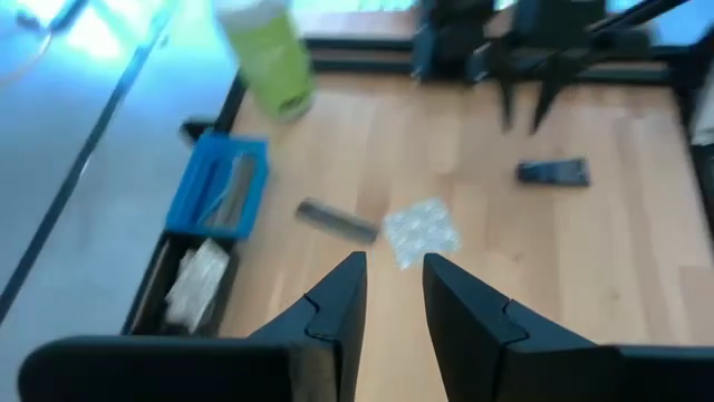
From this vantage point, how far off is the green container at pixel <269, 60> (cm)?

50.9

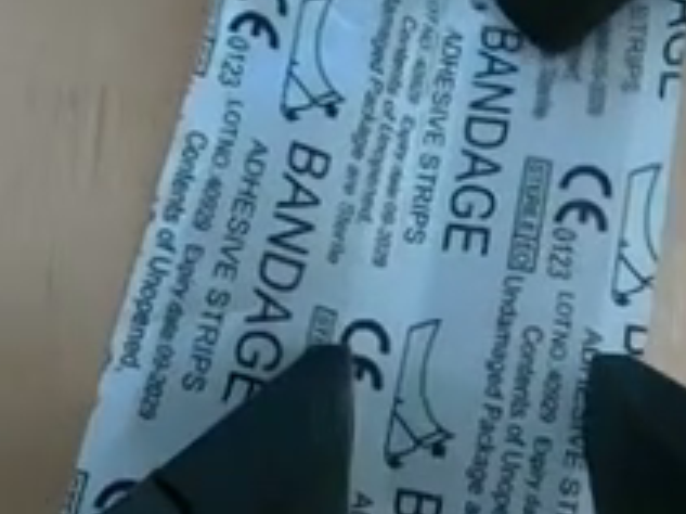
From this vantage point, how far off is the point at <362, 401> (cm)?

9.4

